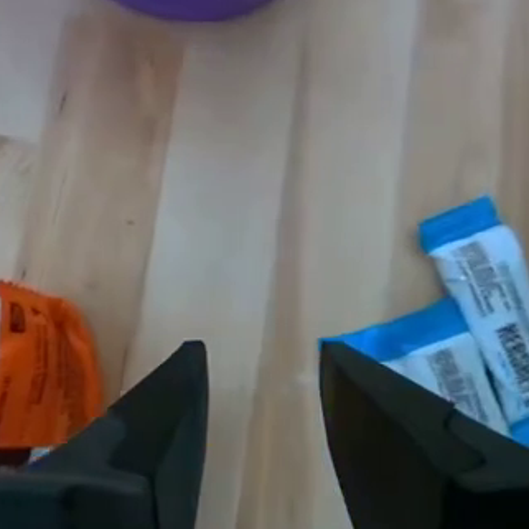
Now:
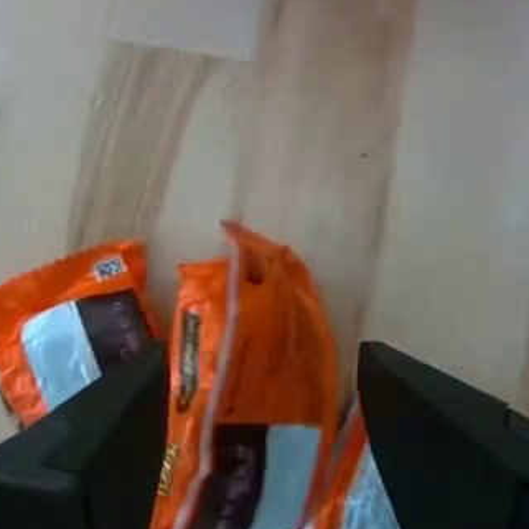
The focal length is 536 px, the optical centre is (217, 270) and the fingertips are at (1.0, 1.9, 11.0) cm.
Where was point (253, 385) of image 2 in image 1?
[14, 415]
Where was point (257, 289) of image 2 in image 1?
[20, 336]
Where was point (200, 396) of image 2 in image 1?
out of view
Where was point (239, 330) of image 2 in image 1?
[0, 371]
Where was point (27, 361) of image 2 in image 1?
out of view
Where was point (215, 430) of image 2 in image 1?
out of view
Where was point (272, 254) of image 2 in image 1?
[41, 307]
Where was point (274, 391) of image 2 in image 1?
[34, 420]
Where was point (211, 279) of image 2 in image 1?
out of view
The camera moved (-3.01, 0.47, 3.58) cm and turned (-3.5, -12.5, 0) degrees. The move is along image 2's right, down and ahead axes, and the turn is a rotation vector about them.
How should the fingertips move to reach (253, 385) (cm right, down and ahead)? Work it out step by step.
In image 1: (14, 415)
Lens distortion: small
Corrected for the turn = (14, 415) rotated by (3.5, 12.5, 0) degrees = (141, 373)
Shift in x = 141 - 253 = -112 px
Pixels from centre = 141 - 217 = -76 px
Depth = (focal length × move right - pixels from centre × move ahead) / shift = (536 × (-3.01) - (-76) × 3.58) / (-112) = (-1613.36 - (-272.08)) / (-112) = -1341.28 / (-112) = 12.0 cm
Right of the camera = (x - centre x) × depth / focal length = (253 - 217) × 12.0 / 536 = 0.8 cm
Down from the camera = (y - centre y) × depth / focal length = (385 - 270) × 12.0 / 536 = 2.6 cm
From the fingertips = (right, down, depth) - fingertips = (0.8, 2.6, 12.0) - (1.0, 1.9, 11.0) = (-0.2, 0.7, 1.0) cm
Between the fingers? maybe
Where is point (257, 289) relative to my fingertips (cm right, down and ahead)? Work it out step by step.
In image 1: (20, 336)
Lens distortion: small
Corrected for the turn = (20, 336) rotated by (3.5, 12.5, 0) degrees = (145, 300)
Shift in x = 145 - 257 = -112 px
Pixels from centre = 145 - 217 = -72 px
Depth = (focal length × move right - pixels from centre × move ahead) / shift = (536 × (-3.01) - (-72) × 3.58) / (-112) = (-1613.36 - (-257.76)) / (-112) = -1355.6 / (-112) = 12.1 cm
Right of the camera = (x - centre x) × depth / focal length = (257 - 217) × 12.1 / 536 = 0.9 cm
Down from the camera = (y - centre y) × depth / focal length = (289 - 270) × 12.1 / 536 = 0.4 cm
From the fingertips = (right, down, depth) - fingertips = (0.9, 0.4, 12.1) - (1.0, 1.9, 11.0) = (-0.1, -1.5, 1.1) cm
Between the fingers? no
